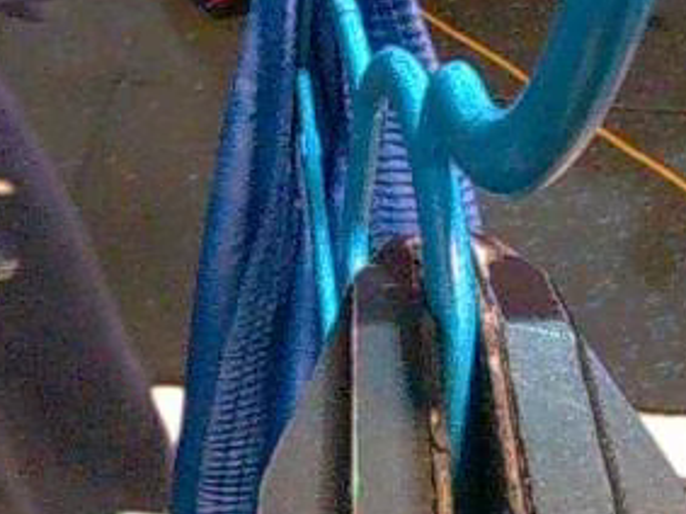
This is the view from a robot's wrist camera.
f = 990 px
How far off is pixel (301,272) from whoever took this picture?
Roughly 5.9 inches

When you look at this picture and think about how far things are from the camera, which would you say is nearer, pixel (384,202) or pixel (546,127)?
Pixel (546,127)

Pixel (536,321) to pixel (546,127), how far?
Roughly 1.0 inches

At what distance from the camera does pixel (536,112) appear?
Roughly 2.6 inches

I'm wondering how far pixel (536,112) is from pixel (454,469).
Roughly 1.2 inches

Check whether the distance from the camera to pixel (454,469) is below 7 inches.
Yes

